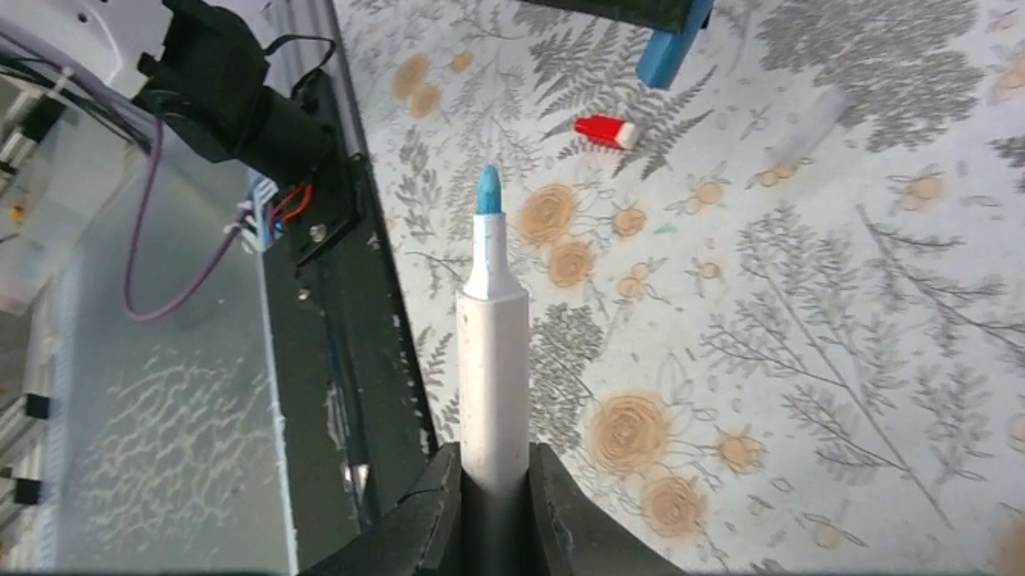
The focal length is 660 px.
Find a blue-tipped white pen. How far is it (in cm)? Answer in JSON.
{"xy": [494, 297], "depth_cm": 10.8}
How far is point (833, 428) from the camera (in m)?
0.27
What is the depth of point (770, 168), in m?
0.32
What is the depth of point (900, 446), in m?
0.25
